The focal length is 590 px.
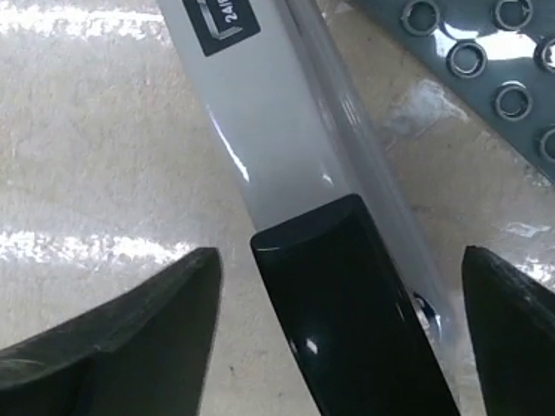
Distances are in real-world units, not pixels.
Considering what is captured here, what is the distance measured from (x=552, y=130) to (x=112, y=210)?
0.129 m

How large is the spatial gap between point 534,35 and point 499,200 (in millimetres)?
47

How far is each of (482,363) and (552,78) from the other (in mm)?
76

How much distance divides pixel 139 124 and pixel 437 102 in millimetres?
86

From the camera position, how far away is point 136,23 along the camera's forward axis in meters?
0.166

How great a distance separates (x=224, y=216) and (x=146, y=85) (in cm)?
4.4

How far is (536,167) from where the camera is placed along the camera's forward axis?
156mm

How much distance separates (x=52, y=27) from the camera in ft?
0.560

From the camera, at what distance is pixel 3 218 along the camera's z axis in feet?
0.623

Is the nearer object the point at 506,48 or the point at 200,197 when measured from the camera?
the point at 506,48

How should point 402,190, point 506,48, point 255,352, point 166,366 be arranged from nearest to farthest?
point 166,366, point 506,48, point 402,190, point 255,352

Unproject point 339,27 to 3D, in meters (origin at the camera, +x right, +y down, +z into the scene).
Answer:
(0.017, -0.049, 0.157)

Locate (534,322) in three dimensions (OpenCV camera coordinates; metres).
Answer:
(0.041, 0.018, 0.090)

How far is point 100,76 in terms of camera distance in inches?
6.79

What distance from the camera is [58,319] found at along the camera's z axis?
19.7 cm

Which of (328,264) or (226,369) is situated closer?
(328,264)

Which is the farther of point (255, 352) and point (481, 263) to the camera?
point (255, 352)

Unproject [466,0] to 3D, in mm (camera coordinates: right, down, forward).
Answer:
(48, -53, 144)

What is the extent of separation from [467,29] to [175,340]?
0.104m

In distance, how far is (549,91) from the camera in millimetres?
147

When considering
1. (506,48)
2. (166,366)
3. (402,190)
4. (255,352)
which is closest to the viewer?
(166,366)

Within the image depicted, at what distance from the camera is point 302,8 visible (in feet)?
0.471

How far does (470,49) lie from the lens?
0.485 feet
